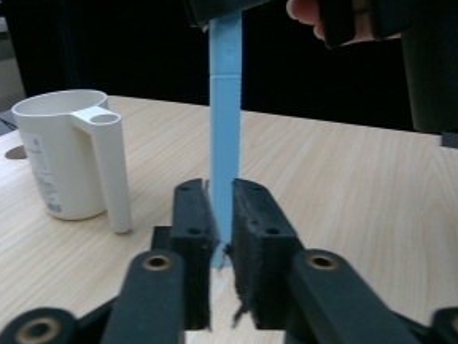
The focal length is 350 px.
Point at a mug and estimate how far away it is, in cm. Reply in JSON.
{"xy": [70, 129], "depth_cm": 25.9}
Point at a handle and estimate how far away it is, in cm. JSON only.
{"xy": [97, 121], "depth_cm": 24.6}
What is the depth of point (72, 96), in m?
0.316
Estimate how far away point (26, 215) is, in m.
0.317
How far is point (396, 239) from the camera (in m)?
0.266
